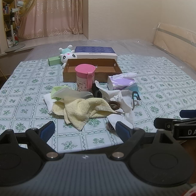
**Question:** Set the gripper width for the pink-lidded cup near (84, 78): how wide is it in cm? No need to be exact. Answer in a sentence.
**Answer:** The pink-lidded cup near (84, 78) is roughly 8 centimeters across.

**Question:** longest dimension the pink-lidded cup near (84, 78)
(in cm) No need to be exact. Answer in a sentence.
**Answer:** The length of the pink-lidded cup near (84, 78) is about 13 centimeters.

